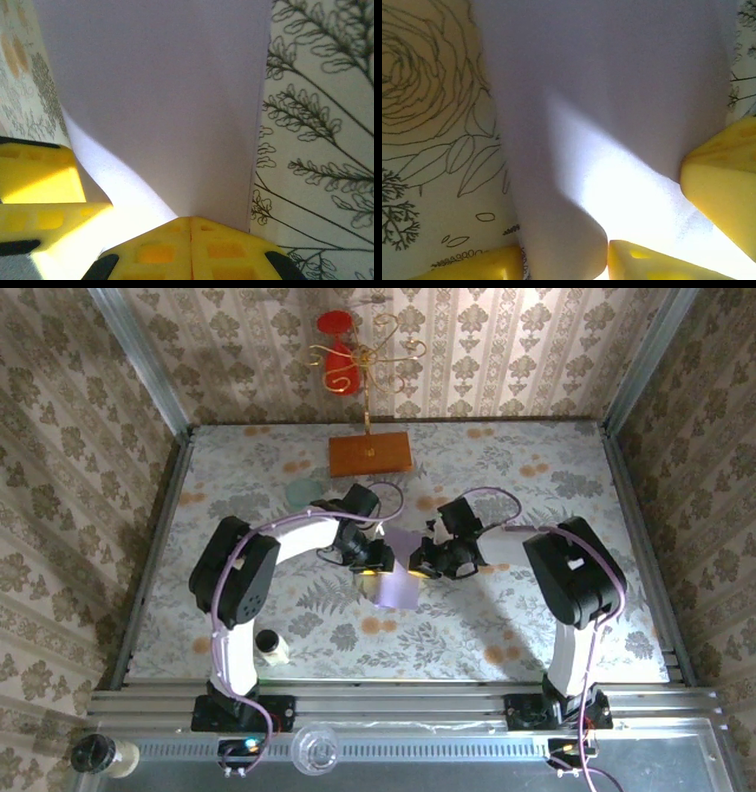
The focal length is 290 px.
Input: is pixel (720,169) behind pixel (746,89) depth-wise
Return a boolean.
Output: false
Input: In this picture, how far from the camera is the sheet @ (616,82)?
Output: 8.8 cm
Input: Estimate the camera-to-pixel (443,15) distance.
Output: 6.3 cm
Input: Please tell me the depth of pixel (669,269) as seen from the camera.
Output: 7.1 cm
